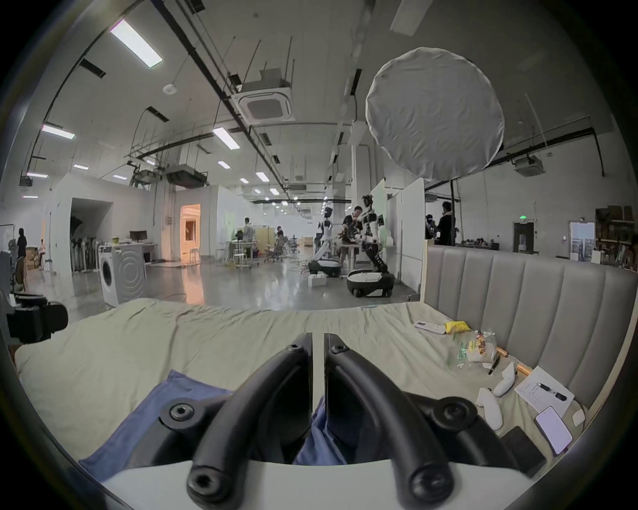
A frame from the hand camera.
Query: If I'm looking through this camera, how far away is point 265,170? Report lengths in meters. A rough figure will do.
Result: 7.12 meters.
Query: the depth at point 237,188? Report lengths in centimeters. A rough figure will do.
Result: 739 centimeters.
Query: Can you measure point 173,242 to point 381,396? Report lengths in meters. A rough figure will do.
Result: 8.46 meters.
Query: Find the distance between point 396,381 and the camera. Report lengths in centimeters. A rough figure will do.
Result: 42 centimeters.
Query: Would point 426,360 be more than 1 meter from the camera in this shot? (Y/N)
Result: N.
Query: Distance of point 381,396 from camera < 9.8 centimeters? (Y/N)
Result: Y.
